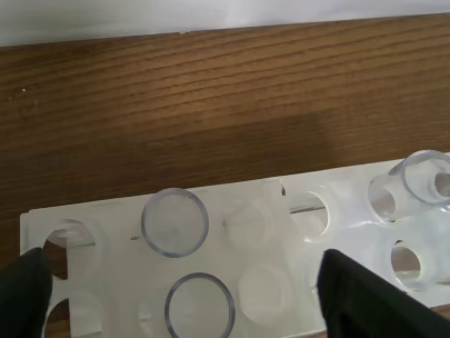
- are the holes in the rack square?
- No, they're round
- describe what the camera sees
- A white, translucent rack with round holes runs along the lower part of the view, with some clear round tubes or cups in it. One clear tube near the right edge is tilted. Two dark, blurry gripper fingers come in from the bottom.
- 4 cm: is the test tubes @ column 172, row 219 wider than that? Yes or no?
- No.
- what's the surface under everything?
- Dark brown wood grain
